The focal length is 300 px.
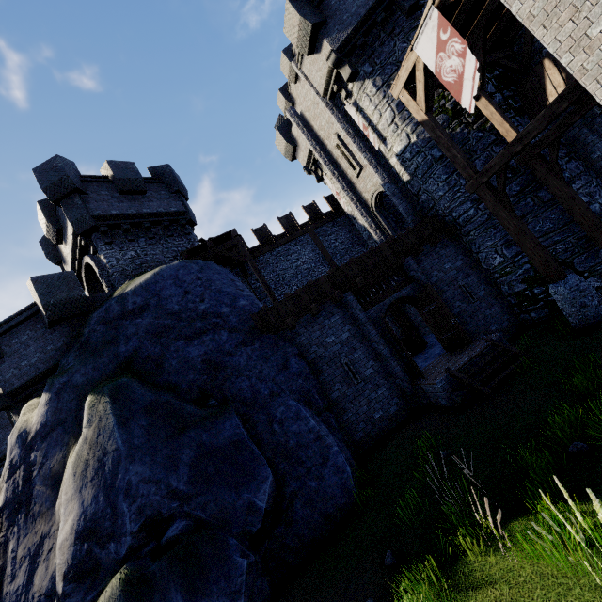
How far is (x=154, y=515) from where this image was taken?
597 cm

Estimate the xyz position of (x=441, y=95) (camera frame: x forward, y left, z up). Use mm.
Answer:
(12062, -5635, 8236)

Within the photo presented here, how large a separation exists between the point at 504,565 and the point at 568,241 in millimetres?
11289

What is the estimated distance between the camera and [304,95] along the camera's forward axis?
17312 mm

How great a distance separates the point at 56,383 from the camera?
363 inches

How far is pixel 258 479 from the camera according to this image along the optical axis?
6766 mm

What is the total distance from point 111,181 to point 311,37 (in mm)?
11799

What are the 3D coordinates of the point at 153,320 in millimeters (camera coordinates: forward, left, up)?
(10336, 5055, -662)

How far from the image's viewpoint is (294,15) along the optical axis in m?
13.4

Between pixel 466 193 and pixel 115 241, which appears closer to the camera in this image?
pixel 466 193

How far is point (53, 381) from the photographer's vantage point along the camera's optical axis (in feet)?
30.5

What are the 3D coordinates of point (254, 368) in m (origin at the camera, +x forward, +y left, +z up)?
(9.28, 1.44, -2.07)

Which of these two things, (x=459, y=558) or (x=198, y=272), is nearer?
(x=459, y=558)

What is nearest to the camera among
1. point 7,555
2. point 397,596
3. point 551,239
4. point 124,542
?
point 397,596

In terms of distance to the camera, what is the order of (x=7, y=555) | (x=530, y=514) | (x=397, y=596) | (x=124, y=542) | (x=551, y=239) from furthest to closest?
(x=551, y=239) → (x=7, y=555) → (x=124, y=542) → (x=397, y=596) → (x=530, y=514)

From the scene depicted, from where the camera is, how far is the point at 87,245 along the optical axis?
14156 millimetres

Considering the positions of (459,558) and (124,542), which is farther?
(124,542)

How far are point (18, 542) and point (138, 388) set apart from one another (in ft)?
14.0

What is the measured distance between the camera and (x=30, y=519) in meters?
7.31

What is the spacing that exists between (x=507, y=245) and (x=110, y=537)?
575 inches

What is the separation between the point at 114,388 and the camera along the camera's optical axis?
25.8 ft

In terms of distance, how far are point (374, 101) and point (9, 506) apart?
738 inches

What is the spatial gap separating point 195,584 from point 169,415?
3414 millimetres
